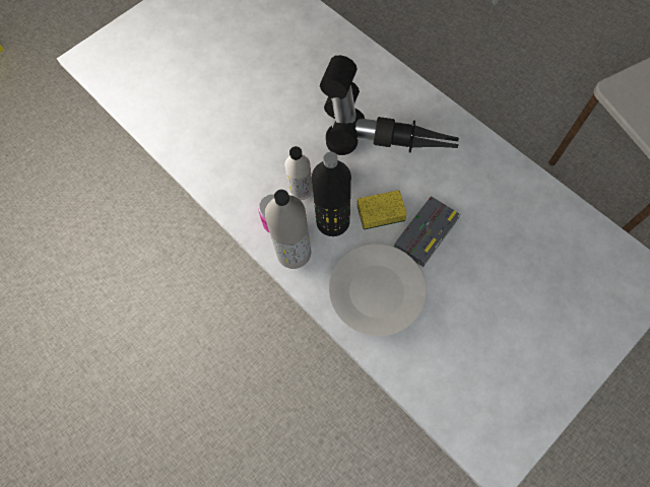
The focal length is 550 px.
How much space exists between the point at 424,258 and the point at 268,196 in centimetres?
41.1

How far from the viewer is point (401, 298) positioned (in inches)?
52.91

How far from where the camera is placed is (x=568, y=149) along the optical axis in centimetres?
221.8

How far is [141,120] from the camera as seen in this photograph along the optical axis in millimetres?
1574

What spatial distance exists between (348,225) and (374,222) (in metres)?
0.07

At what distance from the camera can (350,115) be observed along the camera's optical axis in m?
1.32

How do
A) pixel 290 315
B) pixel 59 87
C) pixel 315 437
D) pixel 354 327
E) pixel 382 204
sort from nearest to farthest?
pixel 354 327
pixel 382 204
pixel 315 437
pixel 290 315
pixel 59 87

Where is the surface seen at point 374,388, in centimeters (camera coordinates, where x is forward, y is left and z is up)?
(188.1, -16.8, -49.3)

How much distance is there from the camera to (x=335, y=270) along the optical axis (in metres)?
1.36

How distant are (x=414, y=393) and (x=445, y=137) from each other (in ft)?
2.02

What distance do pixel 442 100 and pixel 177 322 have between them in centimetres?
118.5

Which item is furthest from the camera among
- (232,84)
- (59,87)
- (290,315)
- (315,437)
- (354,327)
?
(59,87)

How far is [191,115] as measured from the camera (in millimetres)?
1576

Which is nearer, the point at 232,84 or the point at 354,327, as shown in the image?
the point at 354,327

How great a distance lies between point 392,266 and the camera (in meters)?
1.37

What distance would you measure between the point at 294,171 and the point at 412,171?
0.35 metres

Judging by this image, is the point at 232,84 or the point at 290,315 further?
the point at 290,315

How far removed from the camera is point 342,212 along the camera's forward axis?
1304 millimetres

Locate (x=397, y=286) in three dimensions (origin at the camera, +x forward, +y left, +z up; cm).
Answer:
(135.6, -17.8, -10.6)

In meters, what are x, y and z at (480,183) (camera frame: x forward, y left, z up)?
(1.464, -0.414, 0.160)

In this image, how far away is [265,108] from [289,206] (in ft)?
1.79

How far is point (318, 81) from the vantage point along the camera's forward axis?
1.61 metres

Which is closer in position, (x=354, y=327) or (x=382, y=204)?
(x=354, y=327)
